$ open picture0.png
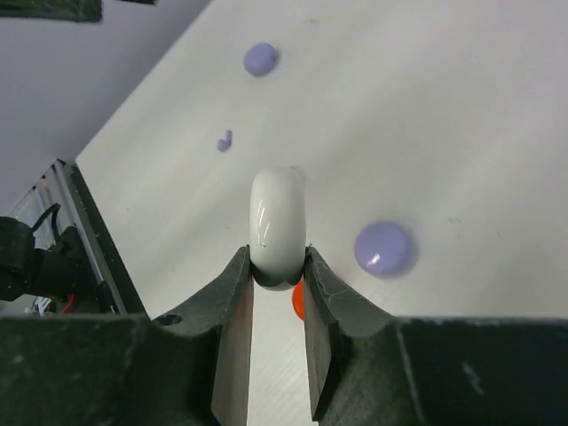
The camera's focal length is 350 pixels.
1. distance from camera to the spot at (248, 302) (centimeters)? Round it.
roughly 11 centimetres
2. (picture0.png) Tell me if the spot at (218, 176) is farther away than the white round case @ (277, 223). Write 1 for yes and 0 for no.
1
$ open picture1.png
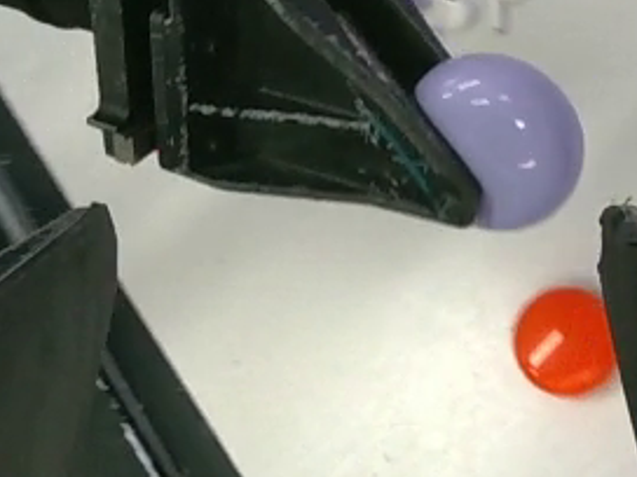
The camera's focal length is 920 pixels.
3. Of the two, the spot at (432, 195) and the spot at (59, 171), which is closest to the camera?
the spot at (432, 195)
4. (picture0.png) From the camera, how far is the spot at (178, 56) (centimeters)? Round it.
roughly 62 centimetres
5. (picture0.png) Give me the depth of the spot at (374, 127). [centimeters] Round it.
roughly 37 centimetres
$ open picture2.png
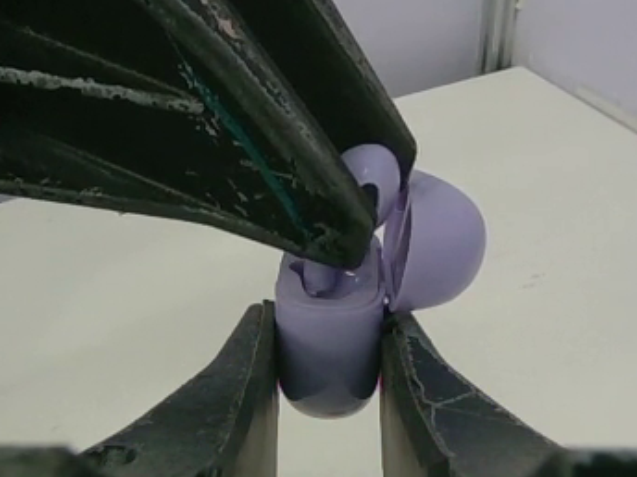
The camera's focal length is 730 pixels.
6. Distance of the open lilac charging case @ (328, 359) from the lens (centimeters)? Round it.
roughly 13 centimetres
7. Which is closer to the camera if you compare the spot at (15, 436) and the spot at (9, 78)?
the spot at (9, 78)
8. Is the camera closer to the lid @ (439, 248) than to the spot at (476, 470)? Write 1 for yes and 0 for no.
0
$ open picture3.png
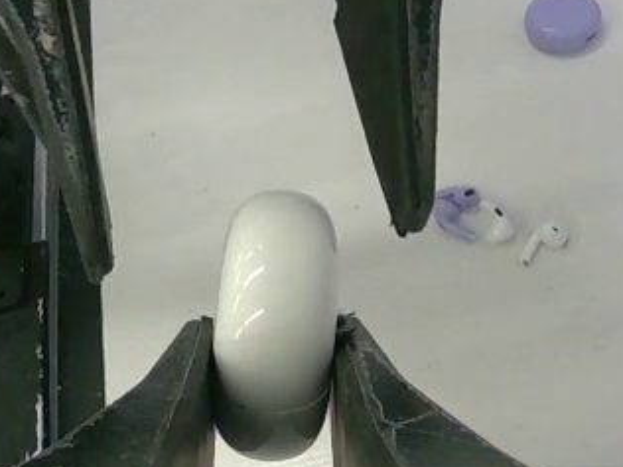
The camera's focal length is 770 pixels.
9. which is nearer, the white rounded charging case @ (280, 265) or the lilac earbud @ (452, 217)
the white rounded charging case
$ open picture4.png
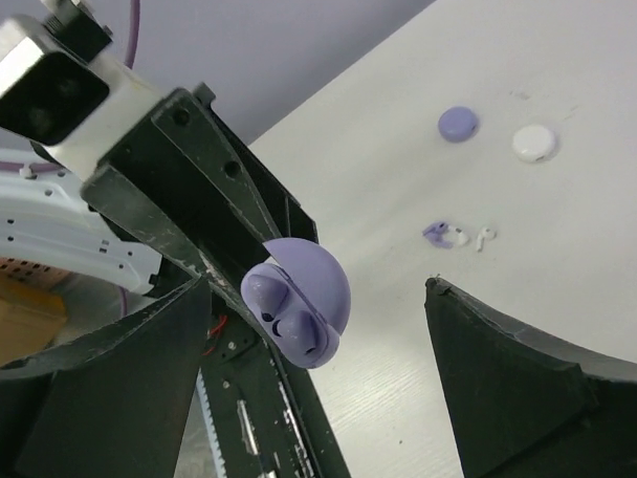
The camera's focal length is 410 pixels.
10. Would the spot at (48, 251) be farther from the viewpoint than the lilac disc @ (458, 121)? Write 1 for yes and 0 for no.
0
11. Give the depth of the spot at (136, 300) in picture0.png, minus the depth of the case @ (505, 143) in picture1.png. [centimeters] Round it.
22 centimetres
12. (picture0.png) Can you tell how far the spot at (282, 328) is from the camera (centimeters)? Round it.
roughly 33 centimetres
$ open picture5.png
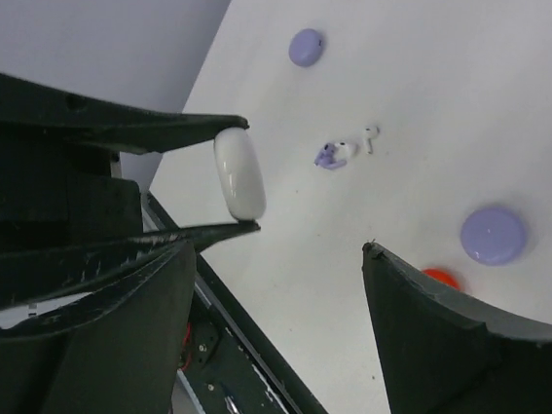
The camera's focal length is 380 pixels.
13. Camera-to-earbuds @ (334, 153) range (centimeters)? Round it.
roughly 45 centimetres
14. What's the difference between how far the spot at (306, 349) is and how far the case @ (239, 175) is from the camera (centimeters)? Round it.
roughly 26 centimetres
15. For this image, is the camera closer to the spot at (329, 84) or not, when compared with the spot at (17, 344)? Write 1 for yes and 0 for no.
0
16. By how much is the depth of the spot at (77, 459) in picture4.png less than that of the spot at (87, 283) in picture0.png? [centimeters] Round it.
42 centimetres
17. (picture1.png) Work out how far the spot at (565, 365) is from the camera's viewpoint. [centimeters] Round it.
roughly 41 centimetres
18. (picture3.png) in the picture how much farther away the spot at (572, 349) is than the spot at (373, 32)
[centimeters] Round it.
roughly 26 centimetres
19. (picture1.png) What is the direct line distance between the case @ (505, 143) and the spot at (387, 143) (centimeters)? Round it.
roughly 3 centimetres
